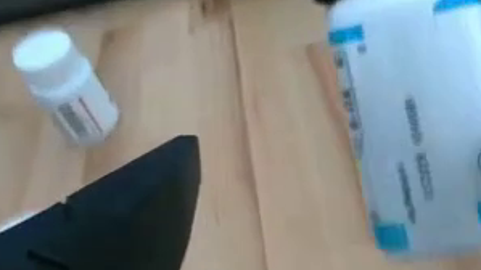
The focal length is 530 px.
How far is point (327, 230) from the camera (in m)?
0.366
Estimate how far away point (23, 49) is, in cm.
39.0
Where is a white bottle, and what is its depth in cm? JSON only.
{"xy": [409, 24], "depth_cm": 11.6}
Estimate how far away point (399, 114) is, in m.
0.118
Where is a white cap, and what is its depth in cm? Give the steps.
Pixel: (47, 57)
Edges: (31, 34), (64, 82)
Span in pixels = sqrt((64 - 31)^2 + (82 - 34)^2) = 58 px
Physical span: about 4.4 cm
Depth = focal length * physical span / span in pixels = 530 * 4.4 / 58 = 40.2 cm
